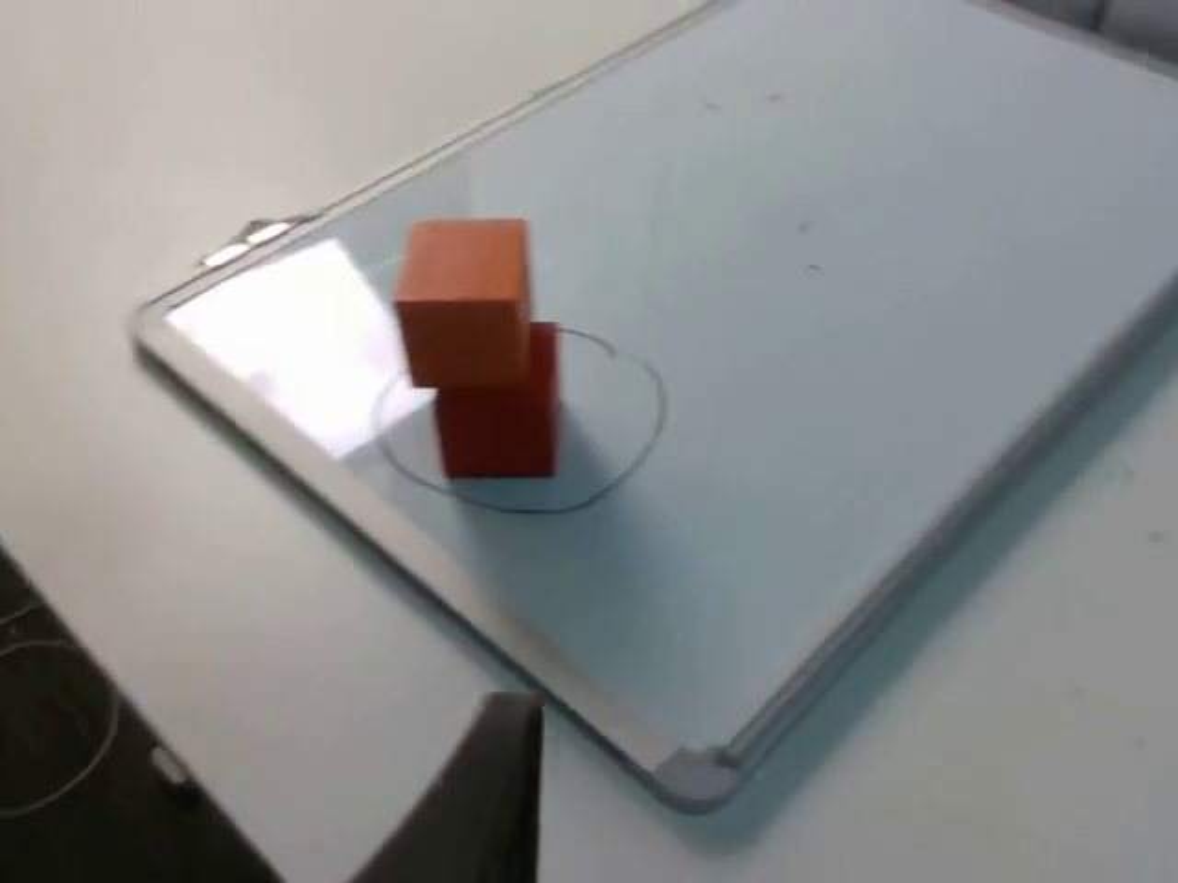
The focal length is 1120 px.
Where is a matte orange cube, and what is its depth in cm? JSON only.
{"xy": [464, 286], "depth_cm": 43.7}
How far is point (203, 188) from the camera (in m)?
0.668
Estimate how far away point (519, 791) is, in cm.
9.2
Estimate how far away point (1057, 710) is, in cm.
43.5
